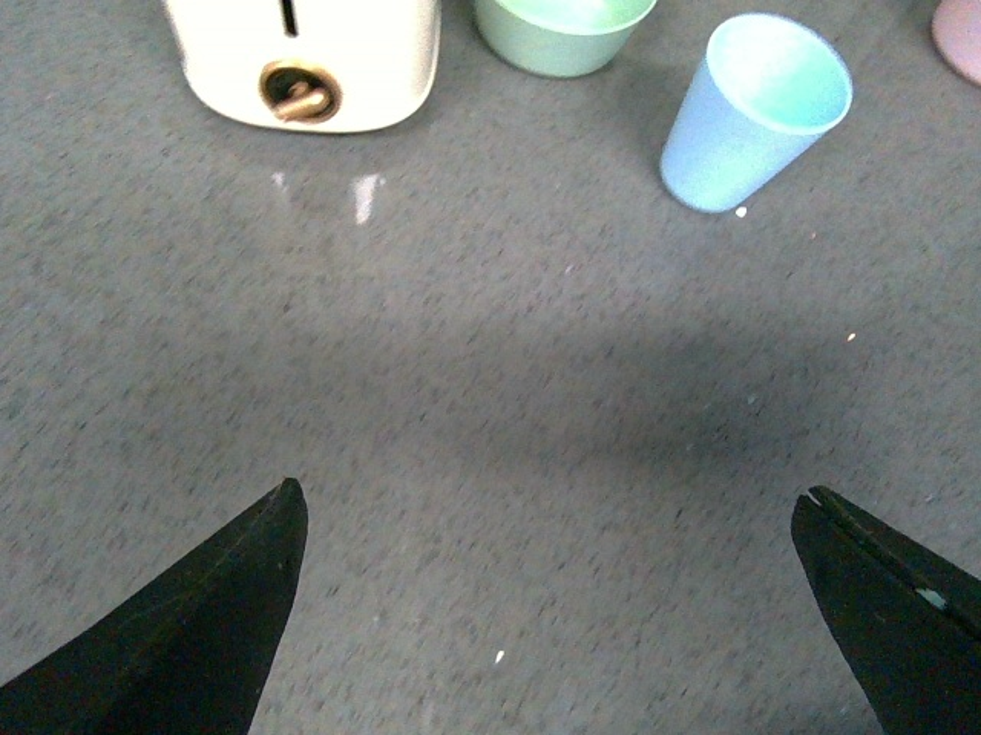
<question>A pointer held at the blue cup should indicate the toaster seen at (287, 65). Which way in the image does it aim horizontally, right or left?</question>
<answer>Left.</answer>
<question>Which piece, left or right, would the toaster land in if the picture were sliced top to bottom at a point between the blue cup and the toaster?</question>
<answer>Left.</answer>
